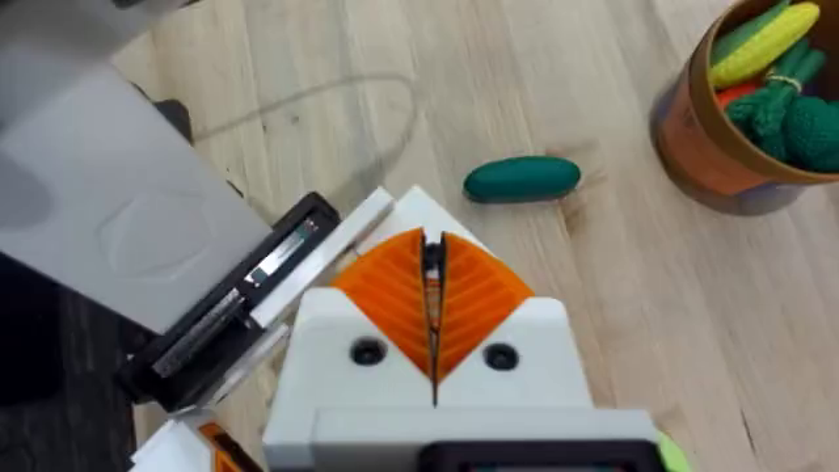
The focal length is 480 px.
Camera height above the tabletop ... 387 millimetres
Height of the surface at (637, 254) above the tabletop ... 0 millimetres
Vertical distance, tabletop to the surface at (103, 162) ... 257 millimetres
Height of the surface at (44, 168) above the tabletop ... 265 millimetres
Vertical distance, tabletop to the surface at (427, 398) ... 299 millimetres
